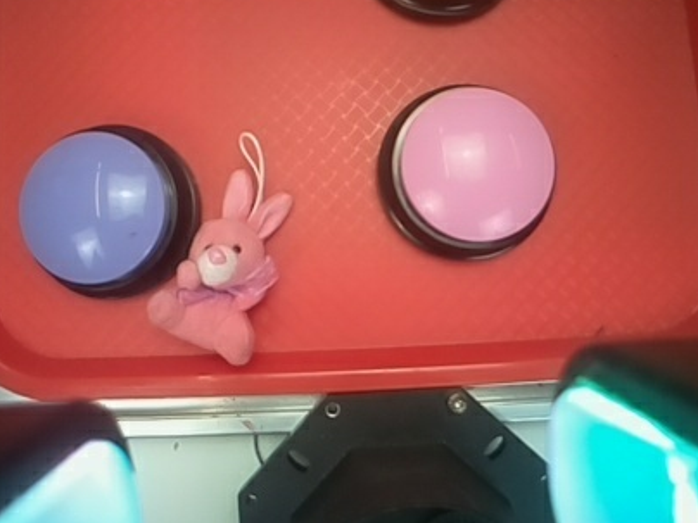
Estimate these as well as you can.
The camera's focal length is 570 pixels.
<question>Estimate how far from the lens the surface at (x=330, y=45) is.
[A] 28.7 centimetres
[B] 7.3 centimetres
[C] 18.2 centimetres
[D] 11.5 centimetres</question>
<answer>A</answer>
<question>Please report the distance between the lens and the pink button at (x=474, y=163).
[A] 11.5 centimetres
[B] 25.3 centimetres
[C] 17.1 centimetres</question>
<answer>B</answer>
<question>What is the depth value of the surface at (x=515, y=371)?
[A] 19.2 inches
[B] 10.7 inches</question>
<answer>B</answer>
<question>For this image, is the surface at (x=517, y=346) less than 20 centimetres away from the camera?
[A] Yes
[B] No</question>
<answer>B</answer>
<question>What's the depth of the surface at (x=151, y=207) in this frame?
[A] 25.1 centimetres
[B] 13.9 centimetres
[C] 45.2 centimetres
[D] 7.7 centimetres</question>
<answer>A</answer>
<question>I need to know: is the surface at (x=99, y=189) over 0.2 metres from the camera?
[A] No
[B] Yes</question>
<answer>B</answer>
